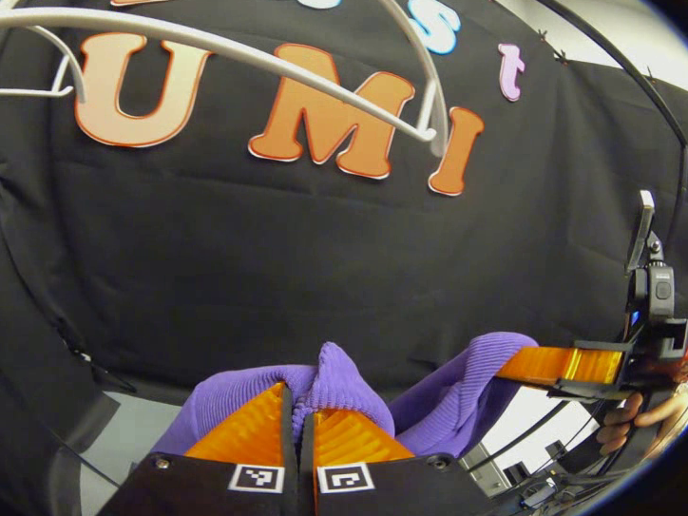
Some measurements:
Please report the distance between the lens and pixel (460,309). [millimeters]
1042 millimeters

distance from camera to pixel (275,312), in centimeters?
81.3 centimeters

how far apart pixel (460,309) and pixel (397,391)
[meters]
0.498 meters

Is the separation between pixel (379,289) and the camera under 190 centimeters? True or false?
True

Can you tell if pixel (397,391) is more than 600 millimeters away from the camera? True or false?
True

